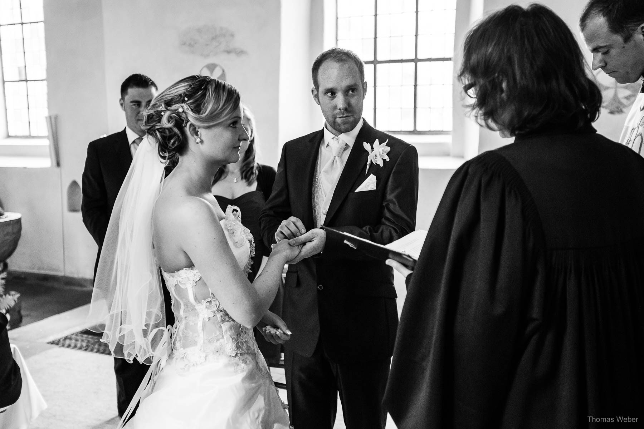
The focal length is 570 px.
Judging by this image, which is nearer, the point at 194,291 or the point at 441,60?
the point at 194,291

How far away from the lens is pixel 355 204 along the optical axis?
2562mm

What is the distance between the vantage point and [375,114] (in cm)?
608

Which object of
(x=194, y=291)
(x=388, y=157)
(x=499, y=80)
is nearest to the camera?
(x=499, y=80)

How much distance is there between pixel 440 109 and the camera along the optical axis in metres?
5.87

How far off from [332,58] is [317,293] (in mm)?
1093

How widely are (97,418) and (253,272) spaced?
1.40 meters

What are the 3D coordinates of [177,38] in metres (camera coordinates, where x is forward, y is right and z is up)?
(6.00, -1.51, 1.84)

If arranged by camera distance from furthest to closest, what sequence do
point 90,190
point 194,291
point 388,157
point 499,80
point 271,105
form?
point 271,105 → point 90,190 → point 388,157 → point 194,291 → point 499,80

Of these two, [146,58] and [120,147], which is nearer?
[120,147]

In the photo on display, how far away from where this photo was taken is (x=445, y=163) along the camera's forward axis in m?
5.43

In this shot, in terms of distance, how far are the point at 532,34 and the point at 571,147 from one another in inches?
11.1

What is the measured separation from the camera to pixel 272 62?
5602 mm

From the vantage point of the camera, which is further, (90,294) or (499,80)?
(90,294)

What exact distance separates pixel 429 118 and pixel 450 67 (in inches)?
21.4

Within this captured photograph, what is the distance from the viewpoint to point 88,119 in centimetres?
669

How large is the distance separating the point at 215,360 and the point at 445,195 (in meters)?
1.10

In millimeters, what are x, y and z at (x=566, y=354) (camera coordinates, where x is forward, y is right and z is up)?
(1333, 567, -324)

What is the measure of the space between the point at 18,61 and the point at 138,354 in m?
7.22

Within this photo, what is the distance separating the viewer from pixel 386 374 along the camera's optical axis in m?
2.61

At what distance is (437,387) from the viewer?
4.52ft

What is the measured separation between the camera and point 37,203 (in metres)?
7.16

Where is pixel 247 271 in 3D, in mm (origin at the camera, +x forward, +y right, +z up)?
(2273, -294, -227)
